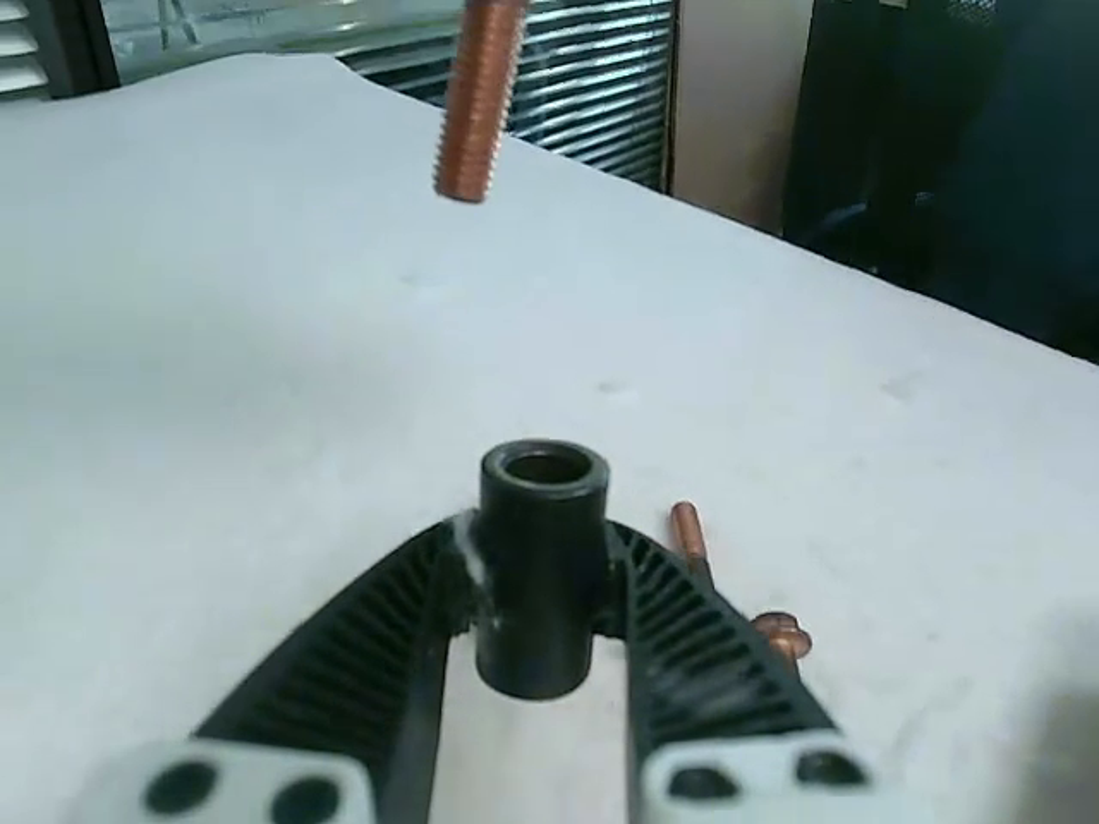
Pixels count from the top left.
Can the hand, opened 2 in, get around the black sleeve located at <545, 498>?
yes

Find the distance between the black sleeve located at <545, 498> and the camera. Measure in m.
0.111 m or so.

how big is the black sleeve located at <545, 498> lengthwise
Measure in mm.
I'd guess 41 mm.

